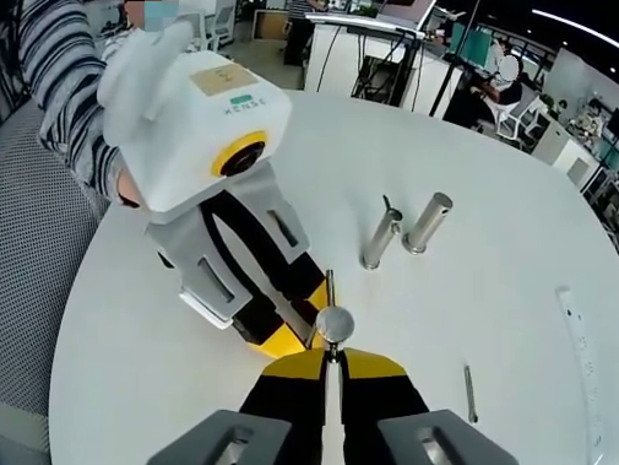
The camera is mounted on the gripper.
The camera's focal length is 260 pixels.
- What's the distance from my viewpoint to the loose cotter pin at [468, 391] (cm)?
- 15.4 cm
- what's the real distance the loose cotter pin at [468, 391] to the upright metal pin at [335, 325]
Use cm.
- 14.8 cm
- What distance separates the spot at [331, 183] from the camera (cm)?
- 29.3 cm
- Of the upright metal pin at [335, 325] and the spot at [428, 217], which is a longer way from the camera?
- The spot at [428, 217]
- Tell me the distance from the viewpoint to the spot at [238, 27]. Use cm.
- 342.4 cm
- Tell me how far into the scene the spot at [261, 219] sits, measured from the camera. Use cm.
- 15.1 cm
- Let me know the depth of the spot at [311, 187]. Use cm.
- 28.3 cm
